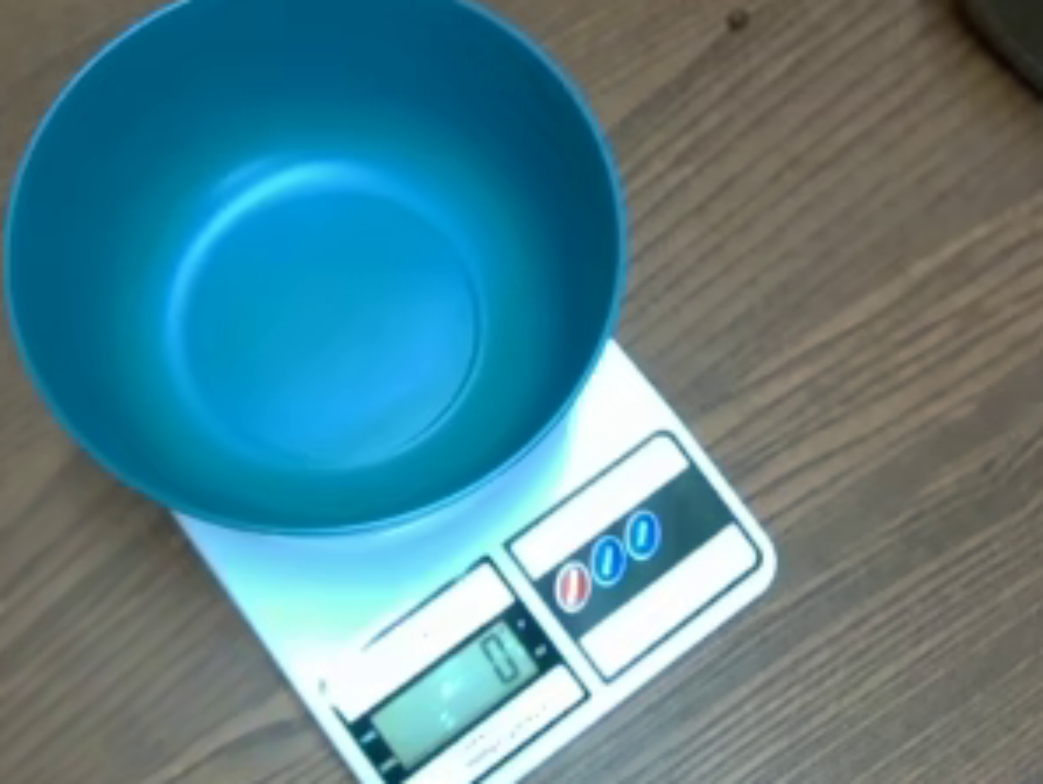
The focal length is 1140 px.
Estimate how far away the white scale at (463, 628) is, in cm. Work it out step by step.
Real size ≈ 15.1 cm
Edges: (298, 688), (681, 424)
Apparent size = √((681 - 298)² + (688 - 424)²) = 465 px
Distance from the camera = focal length · real size / apparent size = 1140 · 15.1 / 465 = 37.0 cm
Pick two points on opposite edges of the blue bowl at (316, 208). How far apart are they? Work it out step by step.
Real size ≈ 16.6 cm
Edges: (8, 250), (624, 250)
Apparent size = 624 - 8 = 616 px
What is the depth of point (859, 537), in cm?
39.0
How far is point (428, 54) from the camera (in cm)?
34.0
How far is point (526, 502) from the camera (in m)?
0.369
